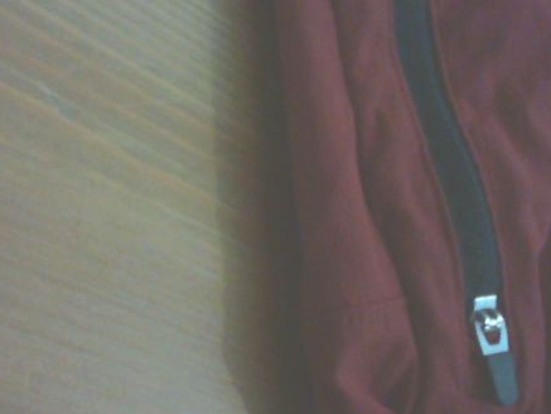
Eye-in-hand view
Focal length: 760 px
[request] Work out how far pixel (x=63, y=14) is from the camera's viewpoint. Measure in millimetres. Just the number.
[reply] 136
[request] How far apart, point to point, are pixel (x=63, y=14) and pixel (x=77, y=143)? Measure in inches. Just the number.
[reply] 1
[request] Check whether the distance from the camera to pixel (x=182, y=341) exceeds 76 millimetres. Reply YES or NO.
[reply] YES
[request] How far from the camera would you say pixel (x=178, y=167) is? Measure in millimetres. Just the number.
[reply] 143
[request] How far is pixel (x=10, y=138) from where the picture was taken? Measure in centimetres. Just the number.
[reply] 12
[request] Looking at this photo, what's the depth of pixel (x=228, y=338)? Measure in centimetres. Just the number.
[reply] 14
